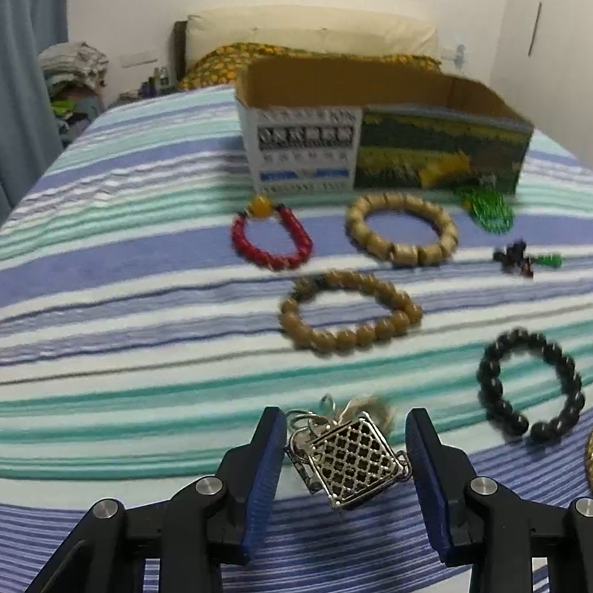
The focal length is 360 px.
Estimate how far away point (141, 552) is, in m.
0.061
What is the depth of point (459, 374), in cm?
18.8
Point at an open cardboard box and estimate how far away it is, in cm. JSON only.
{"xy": [382, 140], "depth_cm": 27.1}
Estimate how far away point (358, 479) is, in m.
0.113
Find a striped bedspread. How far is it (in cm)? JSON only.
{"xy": [115, 349], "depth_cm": 17.6}
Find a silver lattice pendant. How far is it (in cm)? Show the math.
Position in the image: (356, 462)
Edges: (300, 476), (378, 425)
Apparent size = √((378 - 300)² + (476 - 425)²) = 93 px
Actual size ≈ 3.3 cm
Distance from the camera = focal length × actual size / apparent size = 360 × 3.3 / 93 = 12.8 cm
